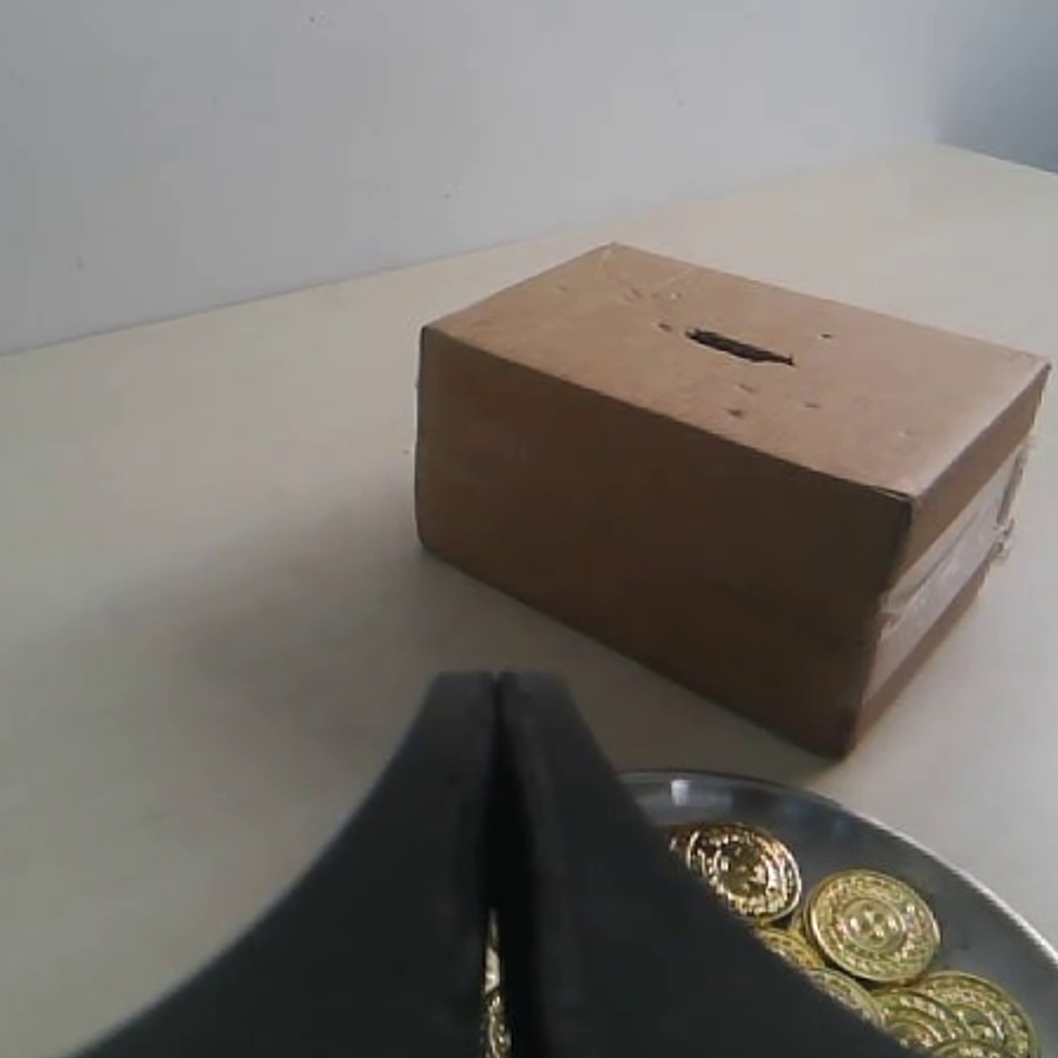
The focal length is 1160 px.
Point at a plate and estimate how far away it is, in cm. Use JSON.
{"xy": [988, 943], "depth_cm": 32.4}
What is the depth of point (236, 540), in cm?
50.4
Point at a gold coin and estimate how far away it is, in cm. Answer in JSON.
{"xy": [873, 927], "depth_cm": 33.1}
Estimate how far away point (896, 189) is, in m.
0.943
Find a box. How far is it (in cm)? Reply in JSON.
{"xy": [748, 479], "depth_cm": 37.1}
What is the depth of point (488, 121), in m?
0.772
